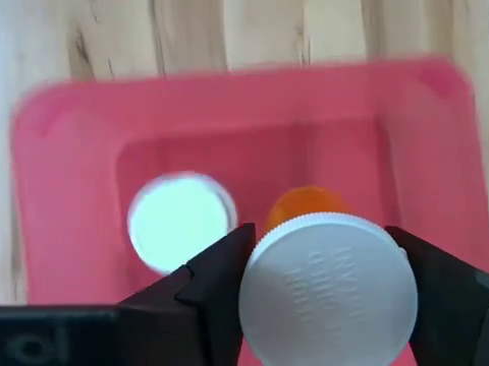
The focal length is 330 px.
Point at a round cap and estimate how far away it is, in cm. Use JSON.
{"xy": [327, 300], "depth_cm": 7.7}
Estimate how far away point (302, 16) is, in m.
0.204
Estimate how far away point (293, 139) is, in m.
0.201
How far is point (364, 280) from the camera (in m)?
0.077
